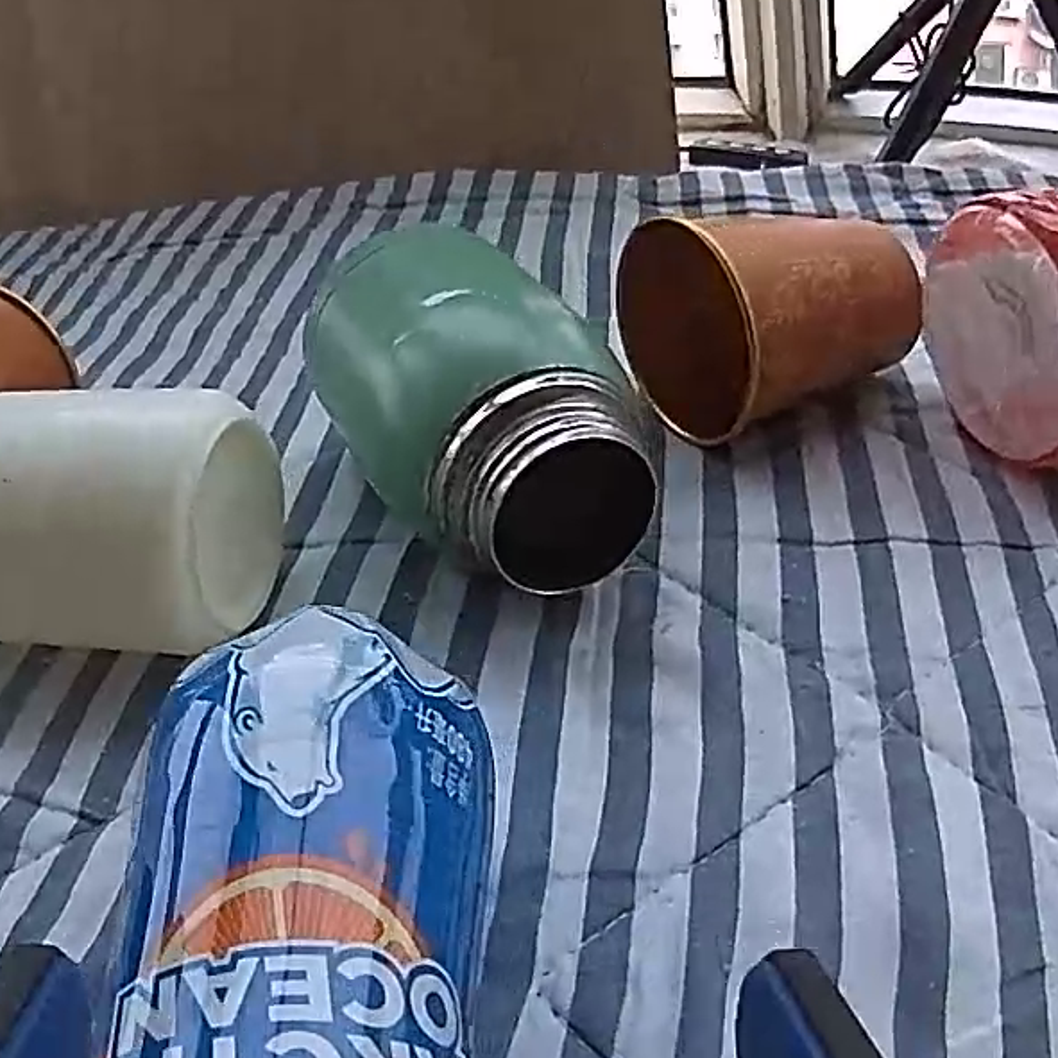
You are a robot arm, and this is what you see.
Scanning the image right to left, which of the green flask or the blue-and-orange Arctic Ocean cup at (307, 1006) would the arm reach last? the blue-and-orange Arctic Ocean cup
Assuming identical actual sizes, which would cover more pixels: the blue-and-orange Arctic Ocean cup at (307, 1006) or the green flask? the blue-and-orange Arctic Ocean cup
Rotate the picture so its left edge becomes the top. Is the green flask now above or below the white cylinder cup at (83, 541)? below
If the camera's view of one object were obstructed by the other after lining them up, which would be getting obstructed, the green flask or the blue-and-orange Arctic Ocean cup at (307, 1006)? the green flask
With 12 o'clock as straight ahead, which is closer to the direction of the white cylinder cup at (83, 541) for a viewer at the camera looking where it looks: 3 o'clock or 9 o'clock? 9 o'clock
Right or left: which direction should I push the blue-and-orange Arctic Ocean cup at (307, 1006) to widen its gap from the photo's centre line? left
